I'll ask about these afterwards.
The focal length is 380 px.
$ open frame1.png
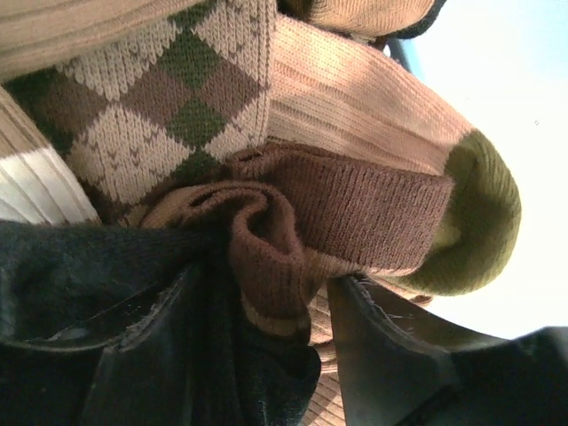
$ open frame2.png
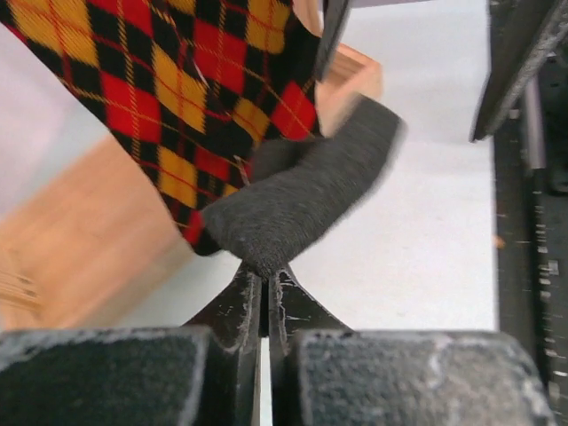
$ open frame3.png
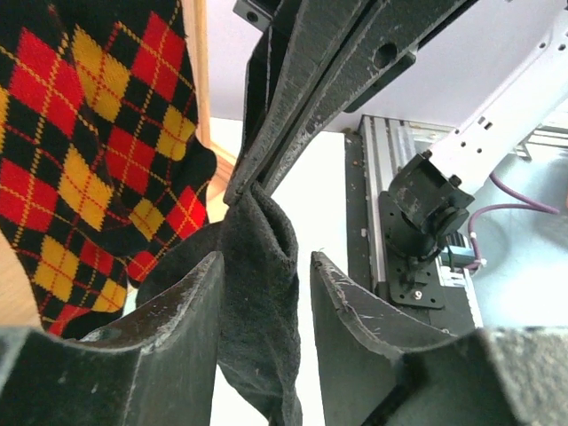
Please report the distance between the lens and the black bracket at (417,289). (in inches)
19.9
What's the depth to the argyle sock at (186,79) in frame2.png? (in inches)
9.0
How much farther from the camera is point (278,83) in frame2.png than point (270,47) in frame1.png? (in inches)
6.4
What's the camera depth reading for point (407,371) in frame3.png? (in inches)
1.9
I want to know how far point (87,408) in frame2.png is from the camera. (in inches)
1.2
